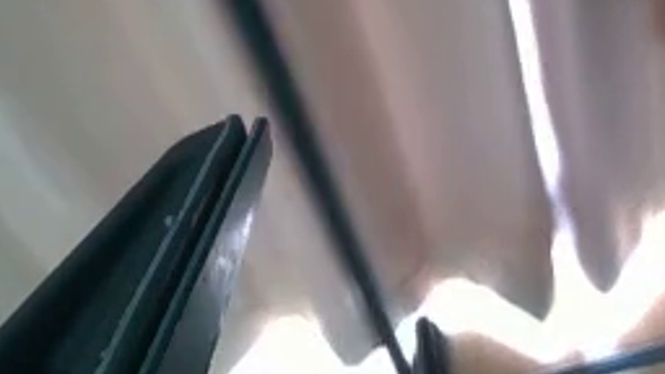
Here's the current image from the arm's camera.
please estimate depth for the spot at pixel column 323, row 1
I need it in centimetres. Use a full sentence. The distance between the lens and the spot at pixel column 323, row 1 is 69.0 centimetres.
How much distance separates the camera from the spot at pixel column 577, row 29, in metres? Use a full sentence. In this image, the depth of the spot at pixel column 577, row 29 is roughly 0.659 metres.
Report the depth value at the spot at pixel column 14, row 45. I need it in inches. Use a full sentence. The spot at pixel column 14, row 45 appears at a camera distance of 26.0 inches.
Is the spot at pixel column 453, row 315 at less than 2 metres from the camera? Yes.
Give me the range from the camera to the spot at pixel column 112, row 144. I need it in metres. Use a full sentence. Relative to the camera, the spot at pixel column 112, row 144 sits at a depth of 0.751 metres.
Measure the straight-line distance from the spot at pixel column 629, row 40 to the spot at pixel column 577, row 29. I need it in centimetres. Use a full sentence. Measured point to point, the spot at pixel column 629, row 40 and the spot at pixel column 577, row 29 are 7.9 centimetres apart.
